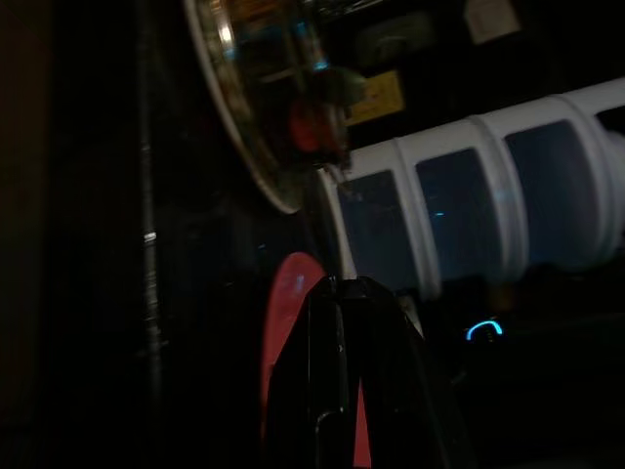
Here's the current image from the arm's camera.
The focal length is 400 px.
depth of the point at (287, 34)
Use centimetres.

Looks like 21.9 cm.

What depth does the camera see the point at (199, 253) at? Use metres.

I'd estimate 0.174 m.

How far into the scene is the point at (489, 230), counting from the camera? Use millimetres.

About 497 mm.

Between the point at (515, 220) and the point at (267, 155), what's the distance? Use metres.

Somewhere around 0.366 m.

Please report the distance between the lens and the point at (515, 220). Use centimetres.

Around 48.1 cm.

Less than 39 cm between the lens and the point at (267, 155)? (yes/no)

Yes.

